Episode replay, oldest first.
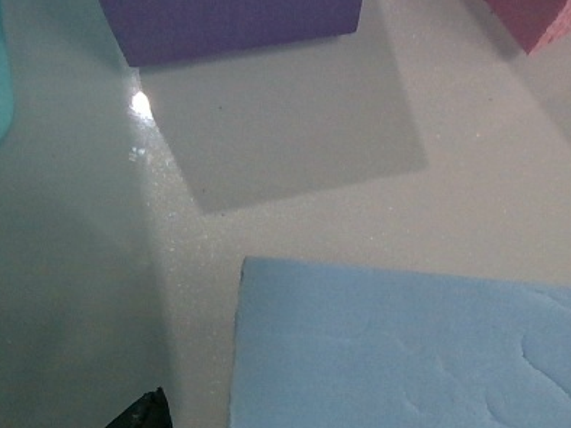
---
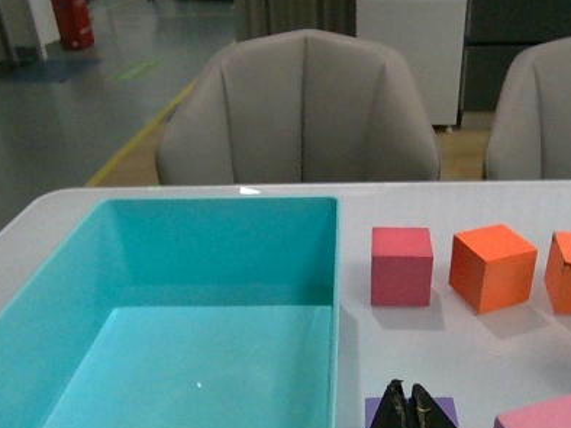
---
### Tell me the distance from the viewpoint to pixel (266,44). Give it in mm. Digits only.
1062

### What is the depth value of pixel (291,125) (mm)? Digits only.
1077

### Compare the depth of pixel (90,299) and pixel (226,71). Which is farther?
pixel (226,71)

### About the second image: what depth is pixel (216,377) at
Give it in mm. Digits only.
489

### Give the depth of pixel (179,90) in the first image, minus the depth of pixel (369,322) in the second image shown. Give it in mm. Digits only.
-390

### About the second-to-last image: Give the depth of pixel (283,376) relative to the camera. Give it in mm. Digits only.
73

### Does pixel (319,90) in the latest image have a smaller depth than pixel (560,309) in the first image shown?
no

